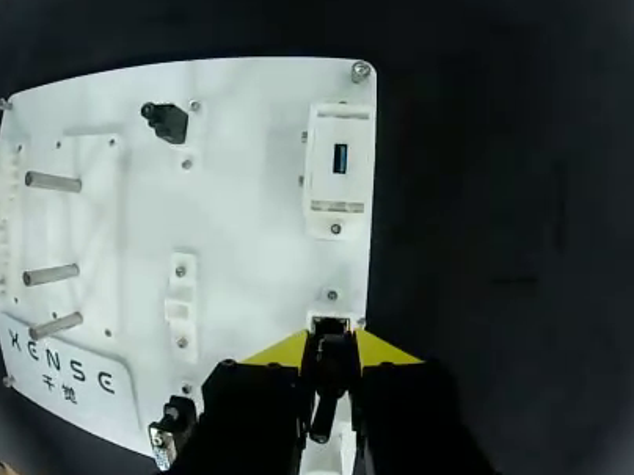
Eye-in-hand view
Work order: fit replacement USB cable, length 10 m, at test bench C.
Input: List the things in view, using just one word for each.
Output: Board, pegs, screws, connectors, port, gripper
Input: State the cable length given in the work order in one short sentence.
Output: The cable length is 10 m.
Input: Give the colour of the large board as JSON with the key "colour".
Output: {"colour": "white"}
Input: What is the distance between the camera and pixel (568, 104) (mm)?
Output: 152
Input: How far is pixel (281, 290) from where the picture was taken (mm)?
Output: 159
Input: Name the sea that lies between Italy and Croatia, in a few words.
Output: The Adriatic Sea
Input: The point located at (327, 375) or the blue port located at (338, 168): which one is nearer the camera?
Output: point located at (327, 375)
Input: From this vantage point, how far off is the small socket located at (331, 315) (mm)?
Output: 145
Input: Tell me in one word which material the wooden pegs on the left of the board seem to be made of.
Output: Metal
